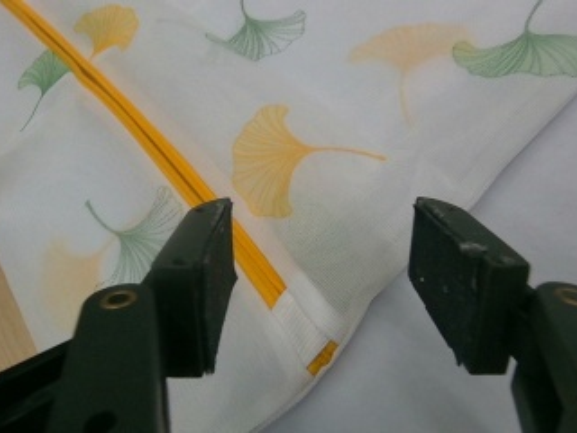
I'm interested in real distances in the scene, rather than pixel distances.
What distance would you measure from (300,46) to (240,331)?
0.145 metres

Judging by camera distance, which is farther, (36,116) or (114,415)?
(36,116)

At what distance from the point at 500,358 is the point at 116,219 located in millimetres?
170

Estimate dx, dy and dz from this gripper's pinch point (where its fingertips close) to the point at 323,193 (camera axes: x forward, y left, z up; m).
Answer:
(0.053, -0.003, 0.016)

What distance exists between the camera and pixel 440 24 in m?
0.186

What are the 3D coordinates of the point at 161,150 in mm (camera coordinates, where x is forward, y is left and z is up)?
(199, 64, 33)

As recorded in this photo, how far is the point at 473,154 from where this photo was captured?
0.513 ft

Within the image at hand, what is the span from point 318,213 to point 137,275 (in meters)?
0.083

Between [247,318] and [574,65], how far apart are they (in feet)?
0.558

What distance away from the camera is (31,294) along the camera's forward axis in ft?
0.628

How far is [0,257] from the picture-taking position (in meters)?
0.207

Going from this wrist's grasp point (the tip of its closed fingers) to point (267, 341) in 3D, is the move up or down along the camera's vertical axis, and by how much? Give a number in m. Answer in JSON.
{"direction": "down", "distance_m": 0.039}

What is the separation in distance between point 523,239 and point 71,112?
23.8 cm

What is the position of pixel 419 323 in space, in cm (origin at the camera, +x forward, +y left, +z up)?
(13.7, -4.6, -3.8)

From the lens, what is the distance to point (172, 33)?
234 mm

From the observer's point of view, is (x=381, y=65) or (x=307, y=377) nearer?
(x=307, y=377)

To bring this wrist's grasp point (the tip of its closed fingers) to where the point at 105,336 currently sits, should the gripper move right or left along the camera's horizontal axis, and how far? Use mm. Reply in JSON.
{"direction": "left", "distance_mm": 40}

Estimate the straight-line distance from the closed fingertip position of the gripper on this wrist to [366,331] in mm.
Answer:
48

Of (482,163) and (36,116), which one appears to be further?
(36,116)

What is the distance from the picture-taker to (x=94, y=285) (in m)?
0.179

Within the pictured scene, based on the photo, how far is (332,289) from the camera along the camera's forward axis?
0.148 m

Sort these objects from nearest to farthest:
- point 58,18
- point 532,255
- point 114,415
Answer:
point 114,415
point 532,255
point 58,18

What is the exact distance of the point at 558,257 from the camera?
0.134 meters

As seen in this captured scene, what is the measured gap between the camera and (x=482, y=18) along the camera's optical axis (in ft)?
0.596

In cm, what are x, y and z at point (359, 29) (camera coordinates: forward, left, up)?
(19.7, -3.6, 9.5)

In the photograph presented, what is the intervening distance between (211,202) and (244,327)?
6.3cm

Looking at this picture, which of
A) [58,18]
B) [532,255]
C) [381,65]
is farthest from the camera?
[58,18]
